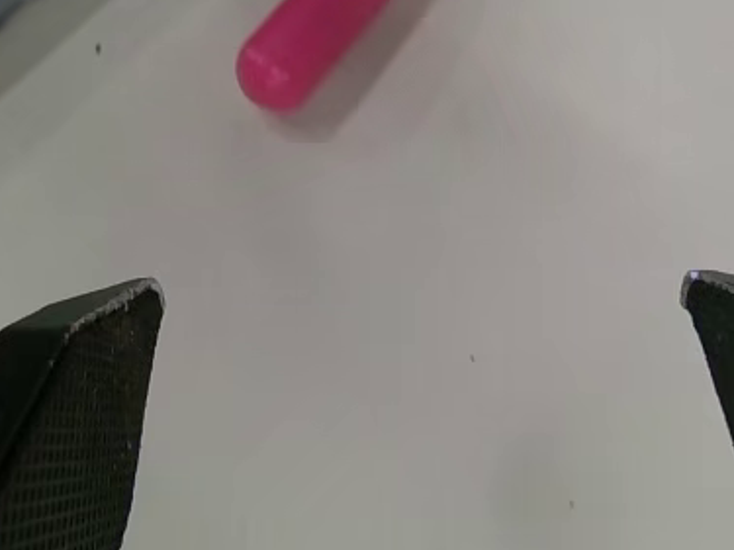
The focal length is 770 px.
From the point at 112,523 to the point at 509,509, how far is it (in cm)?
10.9

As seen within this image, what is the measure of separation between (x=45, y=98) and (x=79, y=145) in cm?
1.9

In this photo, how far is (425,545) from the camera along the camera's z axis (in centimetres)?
16.8

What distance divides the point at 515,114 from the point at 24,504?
0.568ft

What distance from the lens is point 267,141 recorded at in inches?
8.14

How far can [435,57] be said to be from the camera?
0.705ft

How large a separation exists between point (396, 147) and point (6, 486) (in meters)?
0.16

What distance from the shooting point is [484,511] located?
0.558 feet

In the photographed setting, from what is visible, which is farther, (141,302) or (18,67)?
(18,67)

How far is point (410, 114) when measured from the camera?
209 mm

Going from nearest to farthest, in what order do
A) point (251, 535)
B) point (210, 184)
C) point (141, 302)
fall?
point (141, 302)
point (251, 535)
point (210, 184)

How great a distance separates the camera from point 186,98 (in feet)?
0.69

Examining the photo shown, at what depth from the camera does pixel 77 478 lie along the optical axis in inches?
2.83

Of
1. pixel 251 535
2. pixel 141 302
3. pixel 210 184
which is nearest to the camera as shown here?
pixel 141 302

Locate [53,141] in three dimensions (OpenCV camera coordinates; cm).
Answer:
(-8.6, -3.7, 20.7)

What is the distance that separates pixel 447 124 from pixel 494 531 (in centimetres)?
10.5

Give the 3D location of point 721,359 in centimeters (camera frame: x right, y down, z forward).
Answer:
(4.4, 1.0, 9.5)

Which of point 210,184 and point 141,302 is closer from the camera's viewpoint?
point 141,302

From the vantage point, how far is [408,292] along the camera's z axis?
191mm

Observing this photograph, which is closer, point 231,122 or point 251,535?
point 251,535

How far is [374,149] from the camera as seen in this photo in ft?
0.67

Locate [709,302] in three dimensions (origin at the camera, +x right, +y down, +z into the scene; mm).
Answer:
(44, 3, 97)

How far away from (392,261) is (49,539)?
0.14 m
